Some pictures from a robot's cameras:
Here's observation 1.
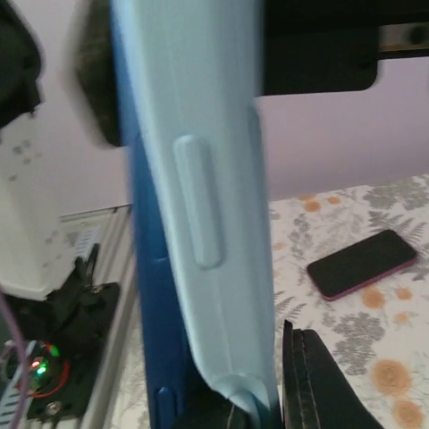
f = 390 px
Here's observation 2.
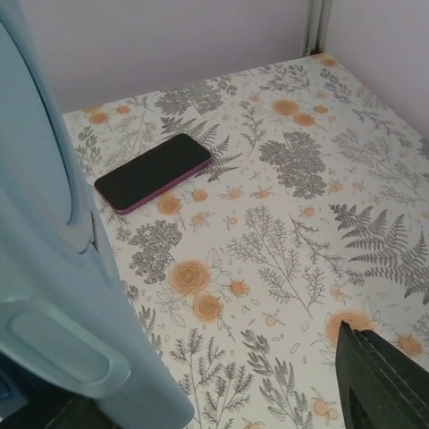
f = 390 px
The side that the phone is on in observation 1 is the right.
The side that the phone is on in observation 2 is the left.
